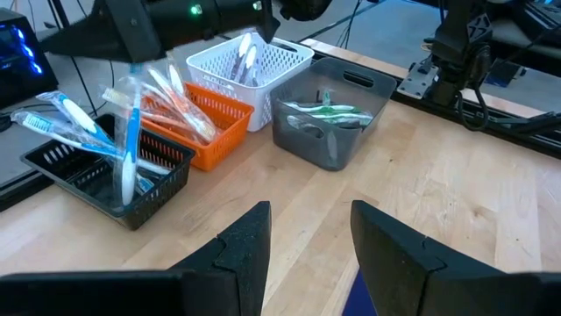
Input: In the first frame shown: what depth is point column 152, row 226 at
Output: approx. 31.4 cm
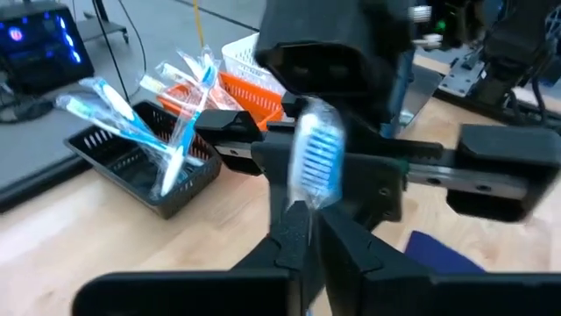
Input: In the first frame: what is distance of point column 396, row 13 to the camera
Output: approx. 410.0 cm
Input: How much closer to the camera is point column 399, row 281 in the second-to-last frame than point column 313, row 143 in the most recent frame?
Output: 5.6 cm
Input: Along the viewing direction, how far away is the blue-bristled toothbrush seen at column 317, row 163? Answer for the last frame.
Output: approx. 12.6 cm
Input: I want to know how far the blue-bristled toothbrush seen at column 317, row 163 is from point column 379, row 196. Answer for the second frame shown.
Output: approx. 3.6 cm
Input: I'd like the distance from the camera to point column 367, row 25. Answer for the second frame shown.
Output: approx. 10.5 cm
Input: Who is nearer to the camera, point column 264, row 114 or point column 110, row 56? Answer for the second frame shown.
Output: point column 264, row 114
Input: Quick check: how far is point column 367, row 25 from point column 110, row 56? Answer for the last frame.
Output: approx. 278.3 cm
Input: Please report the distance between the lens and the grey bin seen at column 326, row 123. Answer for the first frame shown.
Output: approx. 35.9 cm
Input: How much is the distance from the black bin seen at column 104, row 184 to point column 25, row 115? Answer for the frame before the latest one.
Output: approx. 10.8 cm
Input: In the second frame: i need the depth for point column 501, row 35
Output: approx. 43.5 cm
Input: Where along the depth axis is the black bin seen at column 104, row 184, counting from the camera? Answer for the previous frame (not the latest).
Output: approx. 34.9 cm
